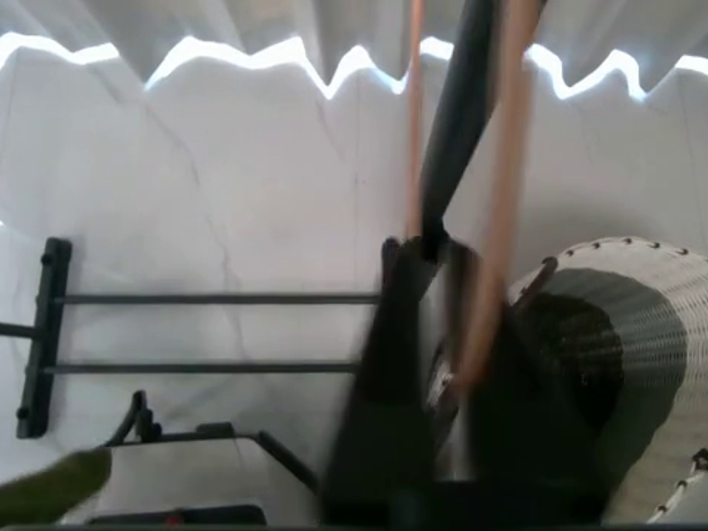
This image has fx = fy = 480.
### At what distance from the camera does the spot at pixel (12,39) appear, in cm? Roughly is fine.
115 centimetres

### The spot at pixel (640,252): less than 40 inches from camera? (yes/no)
yes

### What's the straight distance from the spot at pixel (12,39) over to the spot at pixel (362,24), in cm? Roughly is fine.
81 centimetres

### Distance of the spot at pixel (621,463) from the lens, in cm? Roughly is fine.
67 centimetres

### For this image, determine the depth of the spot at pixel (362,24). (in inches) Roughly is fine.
39 inches

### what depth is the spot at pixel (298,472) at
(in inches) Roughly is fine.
29 inches

